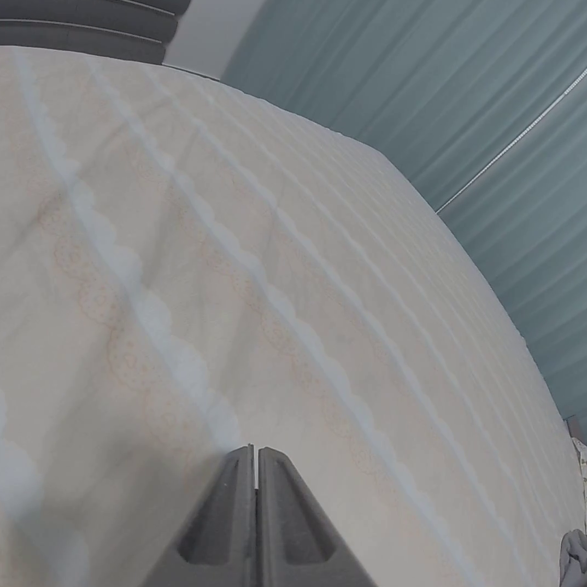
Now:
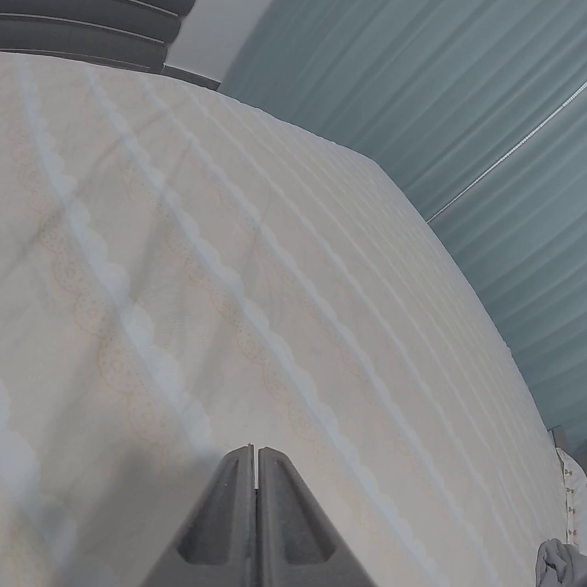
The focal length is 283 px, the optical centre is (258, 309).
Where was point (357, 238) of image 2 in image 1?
[373, 225]
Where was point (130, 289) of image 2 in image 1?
[142, 275]
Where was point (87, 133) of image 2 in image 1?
[90, 118]
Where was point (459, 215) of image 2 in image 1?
[467, 205]
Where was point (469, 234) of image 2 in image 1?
[478, 223]
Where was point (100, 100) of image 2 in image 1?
[103, 88]
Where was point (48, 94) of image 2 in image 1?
[49, 82]
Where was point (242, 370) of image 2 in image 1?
[270, 362]
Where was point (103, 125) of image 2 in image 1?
[107, 110]
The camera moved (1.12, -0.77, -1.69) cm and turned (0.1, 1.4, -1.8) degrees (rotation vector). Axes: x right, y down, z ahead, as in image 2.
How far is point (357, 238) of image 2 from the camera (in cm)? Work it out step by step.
Match in image 1: (373, 225)
Lens distortion: too large to triangulate
Depth: about 38.4 cm
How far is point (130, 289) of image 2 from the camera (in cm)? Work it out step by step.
Match in image 1: (142, 275)
Lens distortion: too large to triangulate
Depth: about 14.9 cm
